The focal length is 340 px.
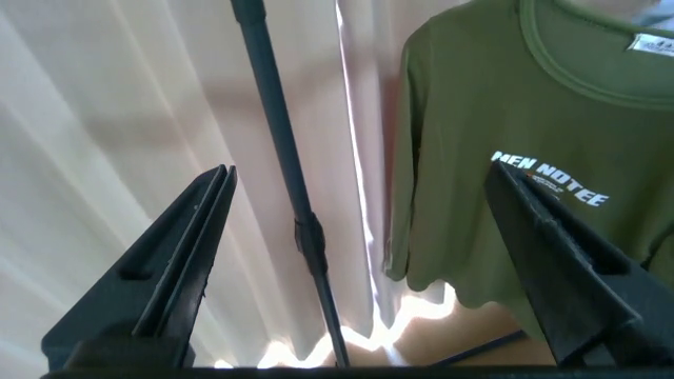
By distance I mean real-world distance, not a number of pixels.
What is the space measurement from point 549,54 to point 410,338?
0.909 m

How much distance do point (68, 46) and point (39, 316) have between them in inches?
21.61

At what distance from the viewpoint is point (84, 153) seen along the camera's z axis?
0.466 metres

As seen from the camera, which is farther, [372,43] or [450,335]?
[450,335]

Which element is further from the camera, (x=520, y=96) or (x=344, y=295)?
(x=344, y=295)

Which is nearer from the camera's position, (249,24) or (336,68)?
(249,24)

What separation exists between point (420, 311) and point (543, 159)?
2.438ft

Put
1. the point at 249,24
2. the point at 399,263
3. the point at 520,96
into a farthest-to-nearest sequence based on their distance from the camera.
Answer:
the point at 399,263, the point at 520,96, the point at 249,24

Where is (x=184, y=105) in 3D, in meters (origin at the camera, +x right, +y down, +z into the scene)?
(-0.205, -0.115, 0.459)

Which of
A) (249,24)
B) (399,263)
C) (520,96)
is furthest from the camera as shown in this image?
(399,263)

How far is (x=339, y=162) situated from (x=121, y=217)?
1.210 ft

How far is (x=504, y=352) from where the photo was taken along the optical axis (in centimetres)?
99.2

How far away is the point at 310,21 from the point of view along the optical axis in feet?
1.409

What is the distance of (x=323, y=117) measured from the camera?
1.711 ft

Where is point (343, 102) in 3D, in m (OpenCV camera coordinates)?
(0.013, -0.134, 0.515)

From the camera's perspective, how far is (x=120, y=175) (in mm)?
503

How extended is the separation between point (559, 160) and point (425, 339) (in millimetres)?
788

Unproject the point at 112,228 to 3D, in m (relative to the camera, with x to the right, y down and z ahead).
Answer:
(-0.370, 0.064, 0.556)

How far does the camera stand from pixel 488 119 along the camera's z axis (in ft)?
1.460

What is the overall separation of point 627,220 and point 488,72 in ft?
0.824

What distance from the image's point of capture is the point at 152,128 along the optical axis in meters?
0.470

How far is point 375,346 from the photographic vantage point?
1033 mm

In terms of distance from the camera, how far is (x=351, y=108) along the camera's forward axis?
528 mm
